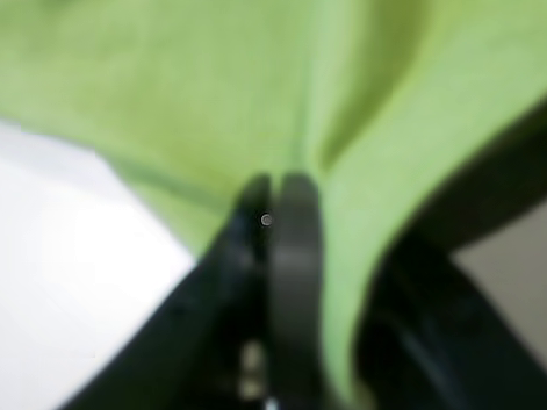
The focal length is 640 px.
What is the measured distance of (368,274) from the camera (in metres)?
0.086

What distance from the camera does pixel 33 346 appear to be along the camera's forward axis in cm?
14.4

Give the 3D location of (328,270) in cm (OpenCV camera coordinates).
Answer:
(0.8, 0.9, 9.0)

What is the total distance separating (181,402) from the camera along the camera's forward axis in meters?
0.069

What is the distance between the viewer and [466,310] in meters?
0.080

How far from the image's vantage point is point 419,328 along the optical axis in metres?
0.078

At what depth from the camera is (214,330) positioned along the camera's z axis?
3.22 inches

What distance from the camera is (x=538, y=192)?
113mm

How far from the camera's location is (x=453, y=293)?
0.084m

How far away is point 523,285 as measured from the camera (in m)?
0.112

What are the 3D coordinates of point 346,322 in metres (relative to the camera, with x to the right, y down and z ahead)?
(0.010, 0.016, 0.086)

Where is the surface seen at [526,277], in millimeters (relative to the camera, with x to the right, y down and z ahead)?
(46, 13, 112)
